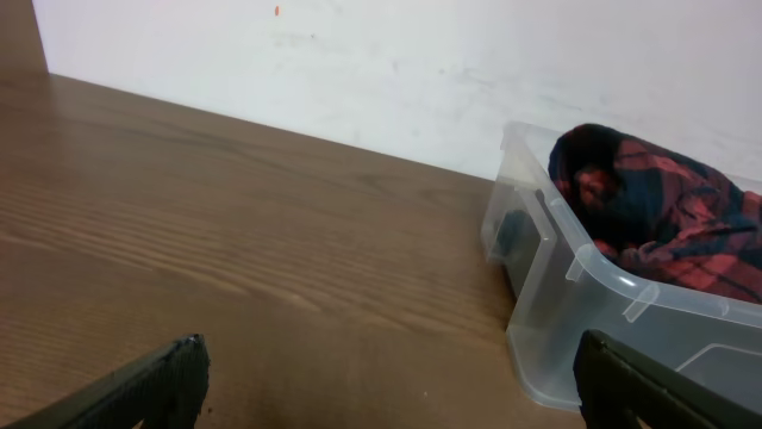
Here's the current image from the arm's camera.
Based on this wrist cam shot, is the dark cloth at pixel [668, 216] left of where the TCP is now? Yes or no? no
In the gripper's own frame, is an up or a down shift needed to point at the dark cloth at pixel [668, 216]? down
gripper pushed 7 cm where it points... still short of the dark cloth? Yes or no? yes
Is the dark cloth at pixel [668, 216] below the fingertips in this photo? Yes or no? no
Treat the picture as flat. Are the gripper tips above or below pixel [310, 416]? above
